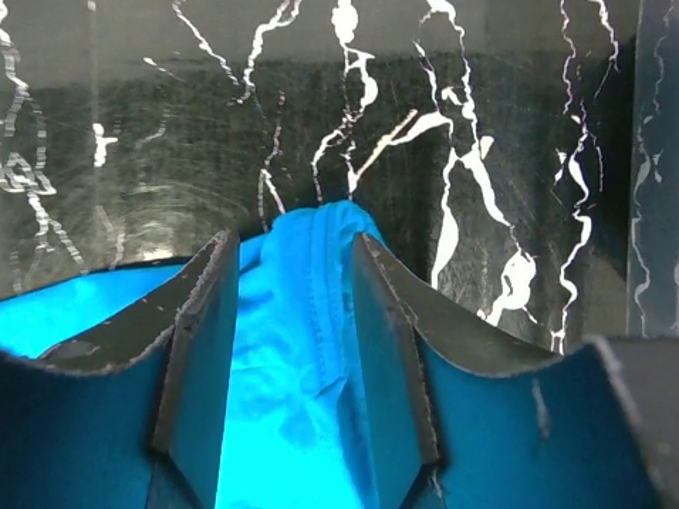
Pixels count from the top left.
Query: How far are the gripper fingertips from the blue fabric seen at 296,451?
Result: 9.1 centimeters in a straight line.
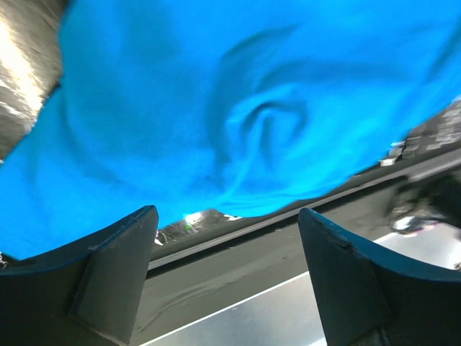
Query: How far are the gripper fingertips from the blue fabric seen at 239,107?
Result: 7.5 centimeters in a straight line.
